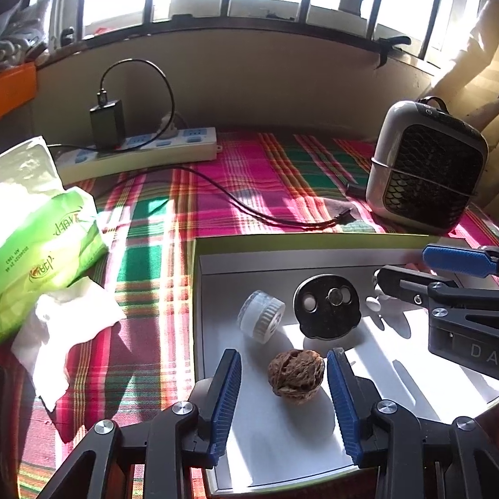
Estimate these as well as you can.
For the white power strip at (138, 151) versus the screw at (374, 303), the deeper object is the white power strip.
Seen from the camera, the brown walnut at (295, 378) lies at a depth of 12.5 centimetres.
Between the small heater fan at (426, 164) and the white ribbed cap at (262, 315), the one that lies farther from the camera is the small heater fan.
The true width of the brown walnut at (295, 378) is 2.8 centimetres.
